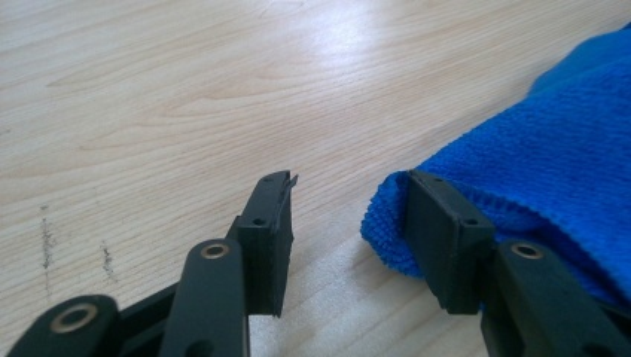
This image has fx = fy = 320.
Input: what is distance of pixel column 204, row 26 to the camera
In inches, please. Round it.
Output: 8 inches
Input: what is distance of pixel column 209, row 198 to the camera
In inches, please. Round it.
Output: 5 inches
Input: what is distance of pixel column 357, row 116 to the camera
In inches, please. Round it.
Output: 6 inches
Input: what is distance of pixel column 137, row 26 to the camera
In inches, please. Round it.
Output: 8 inches
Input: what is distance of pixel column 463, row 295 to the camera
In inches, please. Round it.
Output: 3 inches
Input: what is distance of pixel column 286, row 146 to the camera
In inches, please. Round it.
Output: 6 inches
